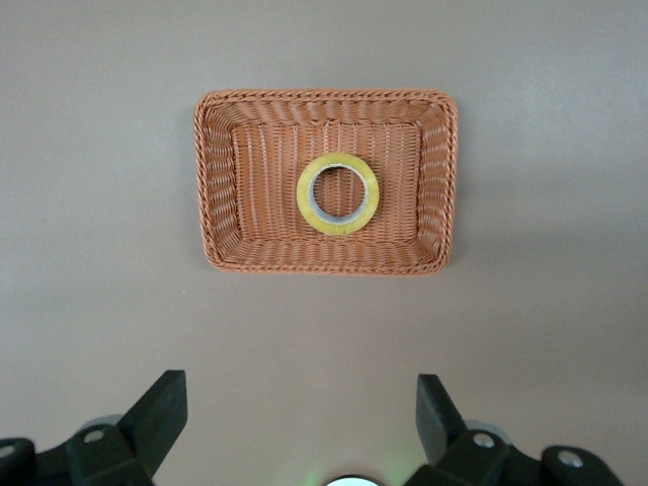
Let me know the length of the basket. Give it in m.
0.345 m
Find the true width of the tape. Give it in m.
0.111 m
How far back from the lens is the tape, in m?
0.548 m
